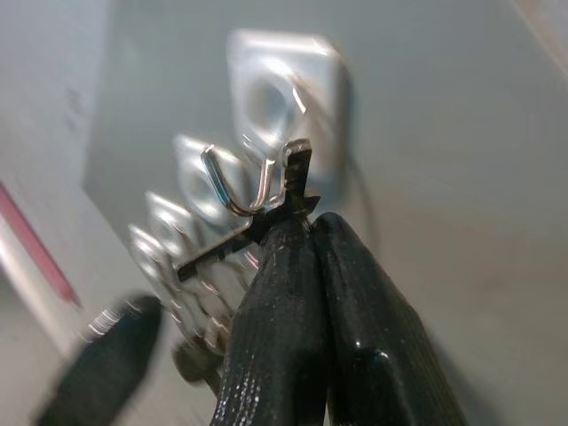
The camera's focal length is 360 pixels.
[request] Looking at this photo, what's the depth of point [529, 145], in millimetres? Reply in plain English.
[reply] The distance from the camera to point [529, 145] comes out to 77 mm.
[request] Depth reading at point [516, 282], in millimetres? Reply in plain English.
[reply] In camera coordinates, point [516, 282] has a depth of 91 mm.
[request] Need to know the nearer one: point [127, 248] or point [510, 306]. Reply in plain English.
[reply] Of point [127, 248] and point [510, 306], the camera is closer to point [510, 306].
